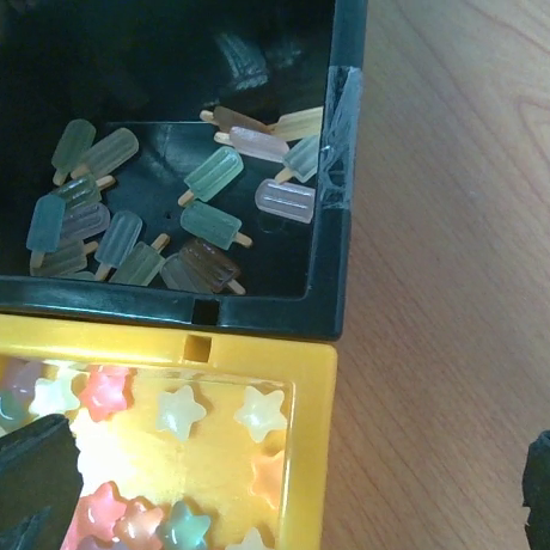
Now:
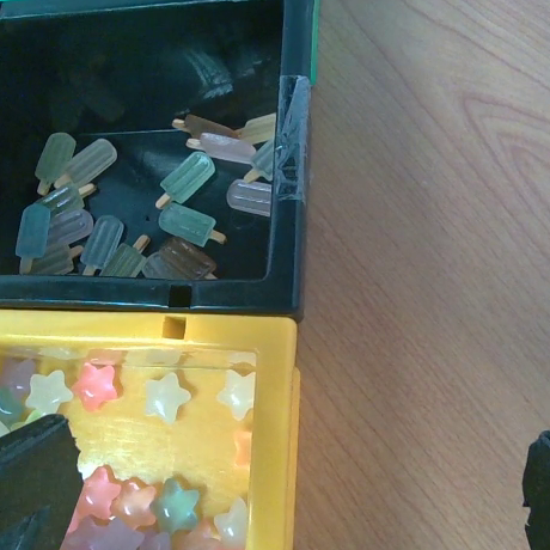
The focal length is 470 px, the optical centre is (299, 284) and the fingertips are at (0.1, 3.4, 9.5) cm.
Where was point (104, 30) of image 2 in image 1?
[132, 9]
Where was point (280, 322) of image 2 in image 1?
[319, 349]
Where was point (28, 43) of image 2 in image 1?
[49, 21]
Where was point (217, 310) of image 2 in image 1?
[247, 330]
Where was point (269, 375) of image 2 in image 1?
[305, 408]
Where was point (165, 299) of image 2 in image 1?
[188, 314]
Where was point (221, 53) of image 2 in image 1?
[258, 40]
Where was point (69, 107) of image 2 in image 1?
[91, 92]
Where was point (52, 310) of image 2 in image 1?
[64, 318]
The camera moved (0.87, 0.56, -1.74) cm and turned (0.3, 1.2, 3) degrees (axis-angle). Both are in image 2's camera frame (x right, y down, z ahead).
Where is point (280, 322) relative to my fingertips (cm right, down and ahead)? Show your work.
Same point in image 1: (319, 349)
Lens distortion: small
Corrected for the turn = (319, 349) rotated by (-0.3, -1.2, -3) degrees = (313, 351)
Disparity in x = 313 - 280 = 33 px
Pixels from centre = 313 - 299 = 14 px
Depth = (focal length * move right - pixels from centre * move ahead) / disparity = (470 * 0.87 - 14 * (-1.74)) / 33 = (408.9 - (-24.36)) / 33 = 433.26 / 33 = 13.1 cm
Right of the camera = (x - centre x) * depth / focal length = (280 - 299) * 13.1 / 470 = -0.5 cm
Down from the camera = (y - centre y) * depth / focal length = (322 - 284) * 13.1 / 470 = 1.1 cm
From the fingertips = (right, down, depth) - fingertips = (-0.5, 1.1, 13.1) - (0.1, 3.4, 9.5) = (-0.6, -2.3, 3.6) cm
Would the fingertips close on that exact spot? no
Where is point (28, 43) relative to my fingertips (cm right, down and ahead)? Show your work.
Same point in image 1: (49, 21)
Lens distortion: small
Corrected for the turn = (49, 21) rotated by (-0.3, -1.2, -3) degrees = (23, 35)
Disparity in y = 35 - 43 = -8 px, too small to triangulate
Depth: about 18.9 cm
Right of the camera: about -11.1 cm
Down from the camera: about -9.8 cm
From the fingertips = (right, down, depth) - fingertips = (-11.1, -9.8, 18.9) - (0.1, 3.4, 9.5) = (-11.2, -13.2, 9.4) cm
Would the fingertips close on that exact spot? no
